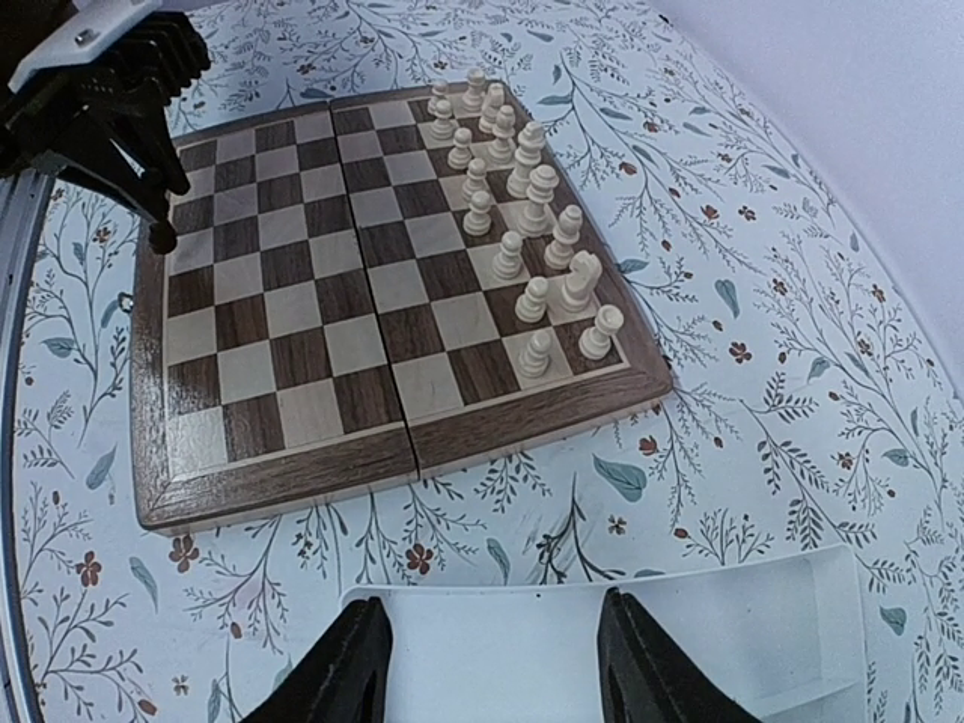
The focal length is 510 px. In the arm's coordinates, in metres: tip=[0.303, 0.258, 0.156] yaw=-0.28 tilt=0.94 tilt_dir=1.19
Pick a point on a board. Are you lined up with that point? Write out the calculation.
Board: pixel (329, 345)
Where the gripper would land if lowered vertically: (452, 614)
Error right in the image ~ -0.064 m
Error up in the image ~ 0.129 m
Image right, in the arm's axes = (cos(yaw), sin(yaw)) = (cos(-0.28), sin(-0.28)) = (0.961, -0.276)
Image up, in the arm's axes = (-sin(yaw), cos(yaw)) = (0.276, 0.961)
Move = error right * image right + error up * image up = -0.064 * (0.961, -0.276) + 0.129 * (0.276, 0.961) = (-0.026, 0.142) m
Target = tip + move = (0.303, 0.258) + (-0.026, 0.142) = (0.277, 0.400) m
Length of the move = sqrt((-0.026)**2 + 0.142**2) = 0.144 m
Lined up (within 0.02 m)? 0.144 >= 0.02, so no
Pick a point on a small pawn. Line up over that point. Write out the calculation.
Small pawn: pixel (597, 338)
Where the gripper would land if lowered vertically: (452, 614)
Error right in the image ~ 0.072 m
Error up in the image ~ 0.132 m
Image right, in the arm's axes = (cos(yaw), sin(yaw)) = (cos(-0.28), sin(-0.28)) = (0.961, -0.276)
Image up, in the arm's axes = (-sin(yaw), cos(yaw)) = (0.276, 0.961)
Move = error right * image right + error up * image up = 0.072 * (0.961, -0.276) + 0.132 * (0.276, 0.961) = (0.106, 0.107) m
Target = tip + move = (0.303, 0.258) + (0.106, 0.107) = (0.409, 0.365) m
Length of the move = sqrt(0.106**2 + 0.107**2) = 0.151 m
Lined up before moving (within 0.02 m)? 0.151 >= 0.02, so no
